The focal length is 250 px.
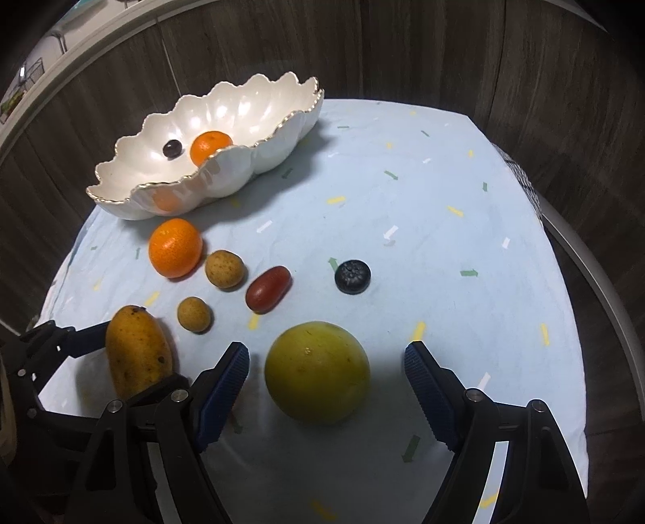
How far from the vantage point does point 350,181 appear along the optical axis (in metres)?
0.206

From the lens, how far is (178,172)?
0.798ft

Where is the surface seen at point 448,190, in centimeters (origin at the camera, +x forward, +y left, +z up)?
(19.0, -10.8, 7.8)

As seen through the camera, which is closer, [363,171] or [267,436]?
[267,436]

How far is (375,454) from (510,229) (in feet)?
0.626

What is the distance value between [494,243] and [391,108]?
0.268 m

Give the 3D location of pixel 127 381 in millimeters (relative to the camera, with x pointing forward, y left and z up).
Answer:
(98, 111, -58)

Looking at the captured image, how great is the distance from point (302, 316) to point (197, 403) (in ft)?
0.277

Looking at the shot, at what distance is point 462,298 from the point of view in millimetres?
137

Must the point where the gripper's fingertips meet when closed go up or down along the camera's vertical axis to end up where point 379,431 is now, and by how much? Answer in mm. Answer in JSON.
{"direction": "down", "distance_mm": 40}

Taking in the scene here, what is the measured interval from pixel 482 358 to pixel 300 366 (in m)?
0.103

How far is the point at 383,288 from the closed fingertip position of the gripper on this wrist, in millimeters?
50

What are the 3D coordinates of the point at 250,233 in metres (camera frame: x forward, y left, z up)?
(0.186, 0.058, 0.035)

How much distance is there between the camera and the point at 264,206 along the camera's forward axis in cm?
20.1

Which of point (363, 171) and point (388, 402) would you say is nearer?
point (388, 402)

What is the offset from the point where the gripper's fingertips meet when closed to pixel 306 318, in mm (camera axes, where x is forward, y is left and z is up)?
(15, 12, 13)

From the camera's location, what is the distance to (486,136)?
29.3 centimetres

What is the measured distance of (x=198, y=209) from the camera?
21.0cm

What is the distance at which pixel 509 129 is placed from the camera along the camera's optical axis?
24.4cm

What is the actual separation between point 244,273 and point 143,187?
0.315 feet

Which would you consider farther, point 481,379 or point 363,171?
point 363,171

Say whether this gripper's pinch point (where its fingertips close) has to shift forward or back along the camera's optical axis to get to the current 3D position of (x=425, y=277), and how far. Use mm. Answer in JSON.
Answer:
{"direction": "forward", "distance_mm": 19}

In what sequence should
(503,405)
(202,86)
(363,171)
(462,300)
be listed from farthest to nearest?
(202,86)
(363,171)
(462,300)
(503,405)

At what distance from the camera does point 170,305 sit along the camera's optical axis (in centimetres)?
15.7

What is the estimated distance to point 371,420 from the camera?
0.358 feet

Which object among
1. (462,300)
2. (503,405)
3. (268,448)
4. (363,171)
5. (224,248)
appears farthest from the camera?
(363,171)

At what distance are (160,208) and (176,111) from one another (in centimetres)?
24.7
